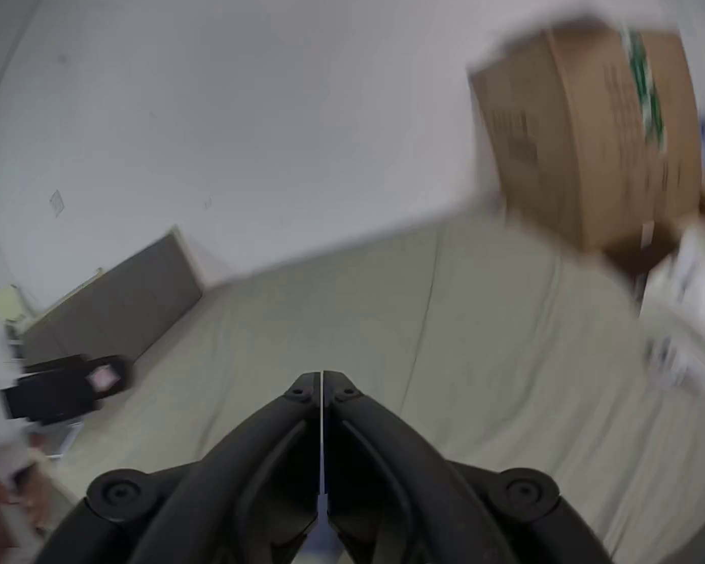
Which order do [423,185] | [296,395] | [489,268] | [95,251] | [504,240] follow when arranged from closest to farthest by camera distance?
[296,395] < [489,268] < [504,240] < [423,185] < [95,251]

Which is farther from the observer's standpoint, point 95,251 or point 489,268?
point 95,251

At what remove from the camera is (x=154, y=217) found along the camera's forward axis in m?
1.29

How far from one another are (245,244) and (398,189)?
751 mm

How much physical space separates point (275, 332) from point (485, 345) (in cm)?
55.9

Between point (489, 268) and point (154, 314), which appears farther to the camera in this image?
point (154, 314)

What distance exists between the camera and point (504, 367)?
445 millimetres

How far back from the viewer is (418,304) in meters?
0.70

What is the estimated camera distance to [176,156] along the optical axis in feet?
3.68

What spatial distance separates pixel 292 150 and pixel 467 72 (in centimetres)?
77.6

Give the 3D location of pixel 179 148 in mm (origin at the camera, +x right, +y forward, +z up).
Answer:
(-815, 1101, 628)

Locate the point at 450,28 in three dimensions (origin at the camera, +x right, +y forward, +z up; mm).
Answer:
(404, 760, 929)

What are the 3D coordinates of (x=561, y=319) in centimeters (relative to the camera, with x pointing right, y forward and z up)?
(40.7, 46.9, -8.1)

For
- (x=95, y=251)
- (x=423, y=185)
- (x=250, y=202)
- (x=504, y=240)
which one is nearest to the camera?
(x=504, y=240)

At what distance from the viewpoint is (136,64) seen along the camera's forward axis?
87.4 cm

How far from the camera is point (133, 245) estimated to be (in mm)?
1395

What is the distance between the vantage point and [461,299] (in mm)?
650

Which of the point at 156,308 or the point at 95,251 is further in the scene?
the point at 95,251

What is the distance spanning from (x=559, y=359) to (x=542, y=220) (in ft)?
1.63

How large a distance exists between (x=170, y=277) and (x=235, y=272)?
1.089ft

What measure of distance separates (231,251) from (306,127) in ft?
2.31

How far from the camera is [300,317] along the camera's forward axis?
84.2 cm

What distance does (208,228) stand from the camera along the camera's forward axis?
128.8 cm
